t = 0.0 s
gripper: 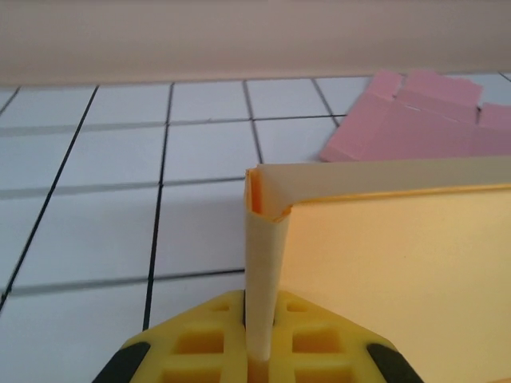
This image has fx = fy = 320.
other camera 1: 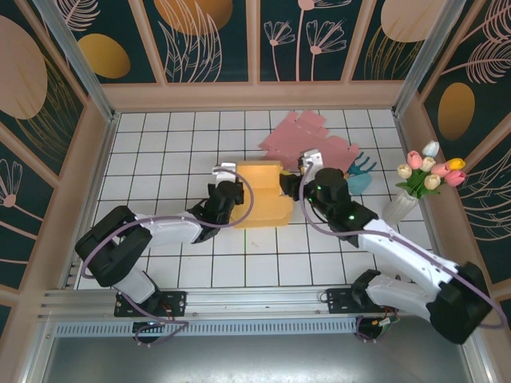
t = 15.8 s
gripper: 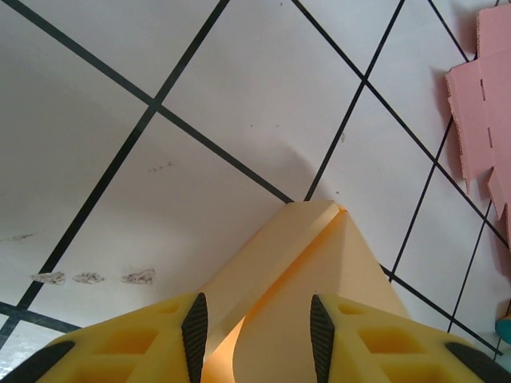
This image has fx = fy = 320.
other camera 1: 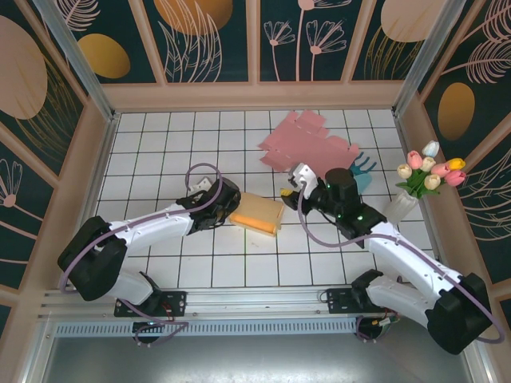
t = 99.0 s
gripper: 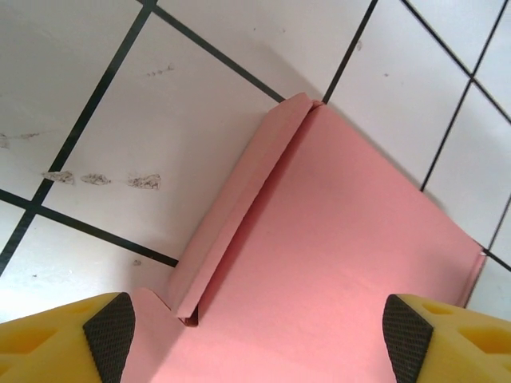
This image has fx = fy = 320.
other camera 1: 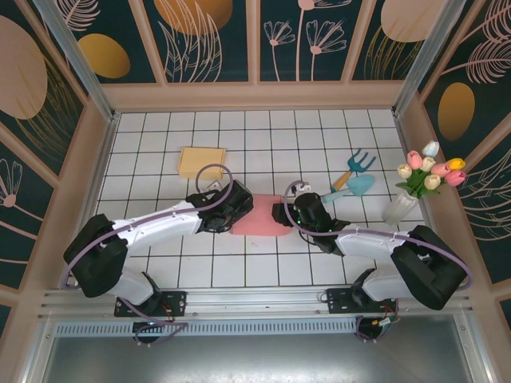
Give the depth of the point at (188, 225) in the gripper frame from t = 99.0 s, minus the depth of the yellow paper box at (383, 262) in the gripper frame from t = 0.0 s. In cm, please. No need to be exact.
5 cm
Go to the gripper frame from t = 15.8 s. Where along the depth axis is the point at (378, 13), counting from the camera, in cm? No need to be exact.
~22 cm
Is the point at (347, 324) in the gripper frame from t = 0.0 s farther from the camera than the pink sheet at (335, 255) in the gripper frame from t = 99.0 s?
no
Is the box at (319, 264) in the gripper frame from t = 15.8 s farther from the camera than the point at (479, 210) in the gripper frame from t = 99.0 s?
no
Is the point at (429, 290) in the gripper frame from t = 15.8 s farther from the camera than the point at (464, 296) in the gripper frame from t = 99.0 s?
yes
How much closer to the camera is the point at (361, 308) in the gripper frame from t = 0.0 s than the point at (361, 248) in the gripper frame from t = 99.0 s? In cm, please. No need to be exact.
4 cm
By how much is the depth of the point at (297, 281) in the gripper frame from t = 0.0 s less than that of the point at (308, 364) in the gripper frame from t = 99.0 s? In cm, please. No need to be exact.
5 cm
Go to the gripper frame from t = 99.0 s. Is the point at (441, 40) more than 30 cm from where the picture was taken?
no
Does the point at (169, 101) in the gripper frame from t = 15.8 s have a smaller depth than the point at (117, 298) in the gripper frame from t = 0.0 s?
yes
